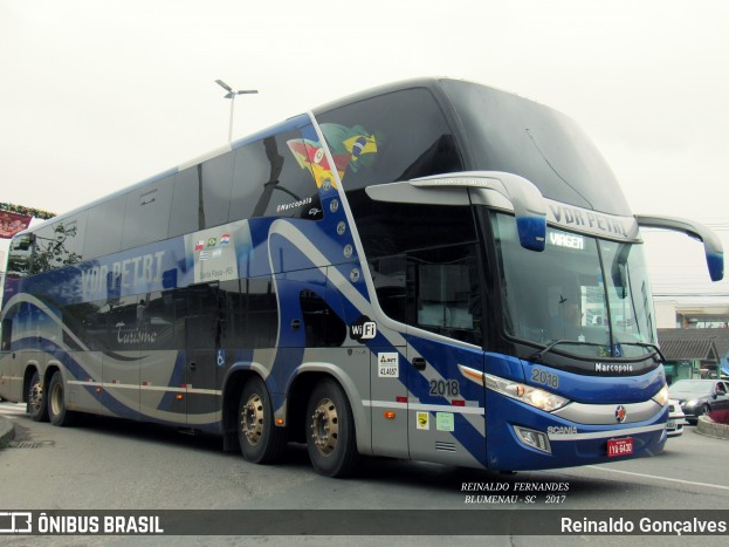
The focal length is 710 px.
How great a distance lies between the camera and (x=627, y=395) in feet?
23.6

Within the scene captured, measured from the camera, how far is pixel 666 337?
50720mm

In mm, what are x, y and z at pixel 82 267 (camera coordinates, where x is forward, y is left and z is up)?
(15184, 6051, 126)

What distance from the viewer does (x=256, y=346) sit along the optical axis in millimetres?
9976

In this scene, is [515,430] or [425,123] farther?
[425,123]

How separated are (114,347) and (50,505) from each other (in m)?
6.74

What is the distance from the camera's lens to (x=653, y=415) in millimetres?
7514

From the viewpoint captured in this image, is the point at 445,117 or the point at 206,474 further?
the point at 206,474

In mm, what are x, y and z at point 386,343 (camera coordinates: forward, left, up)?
(7904, -247, -782)

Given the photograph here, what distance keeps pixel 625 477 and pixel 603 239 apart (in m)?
3.13

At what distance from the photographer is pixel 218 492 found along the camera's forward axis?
7.77 metres

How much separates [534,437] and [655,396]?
70.8 inches

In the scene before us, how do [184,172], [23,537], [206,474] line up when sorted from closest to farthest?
[23,537]
[206,474]
[184,172]

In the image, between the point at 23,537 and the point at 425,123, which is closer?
the point at 23,537

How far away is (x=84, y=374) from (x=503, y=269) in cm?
1079

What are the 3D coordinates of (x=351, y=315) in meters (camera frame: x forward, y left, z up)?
(8.41, 0.15, -0.50)

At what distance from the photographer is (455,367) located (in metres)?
7.13

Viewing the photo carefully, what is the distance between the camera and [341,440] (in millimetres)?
8264

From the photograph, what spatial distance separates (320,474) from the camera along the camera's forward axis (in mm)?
8630

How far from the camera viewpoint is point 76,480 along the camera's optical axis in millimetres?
8698

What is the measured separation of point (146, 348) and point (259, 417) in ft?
12.5

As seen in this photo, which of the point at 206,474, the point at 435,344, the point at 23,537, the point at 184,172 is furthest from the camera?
the point at 184,172

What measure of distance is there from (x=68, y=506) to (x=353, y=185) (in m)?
4.67
